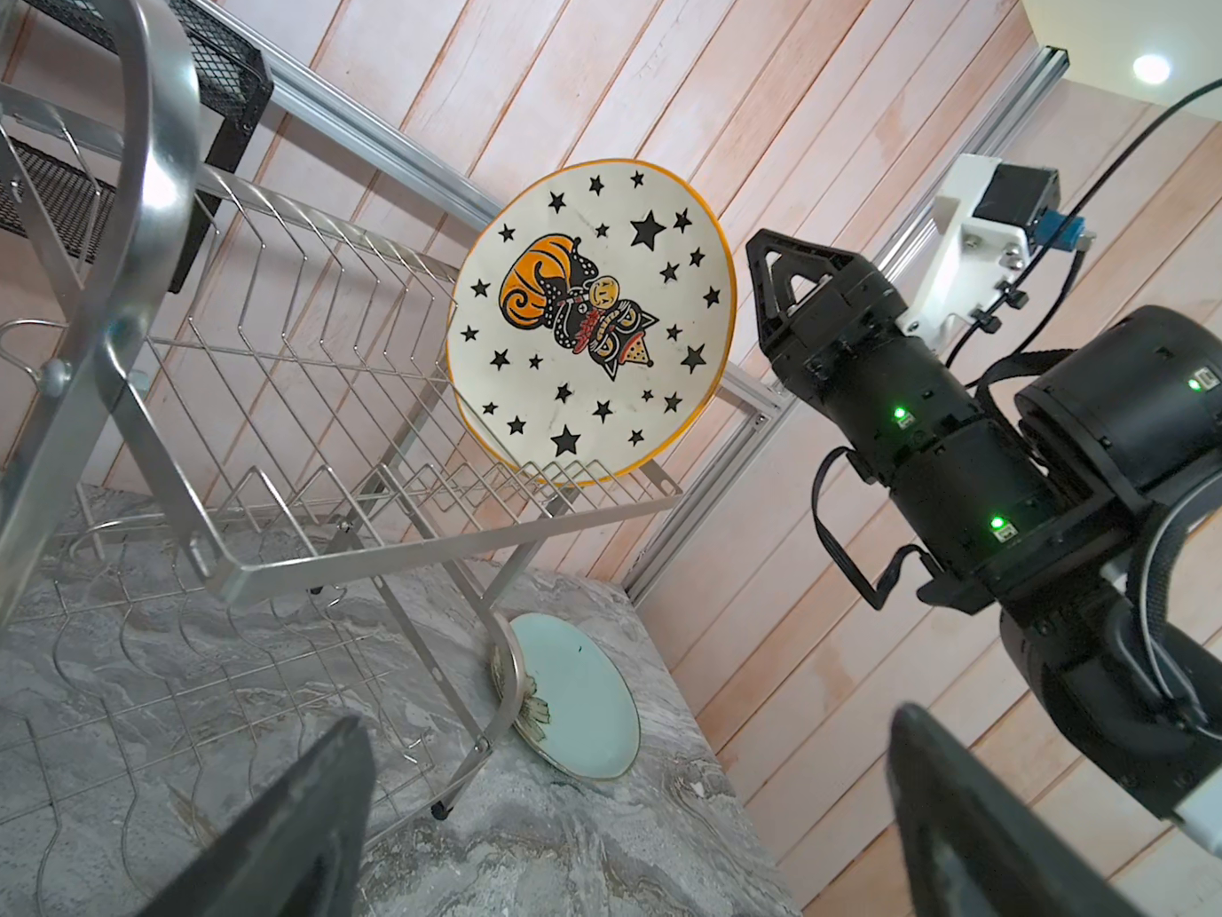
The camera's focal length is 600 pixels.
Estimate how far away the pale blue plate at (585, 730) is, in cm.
64.3
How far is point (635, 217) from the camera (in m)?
0.42
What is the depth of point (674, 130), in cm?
62.9
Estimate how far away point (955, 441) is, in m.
0.25
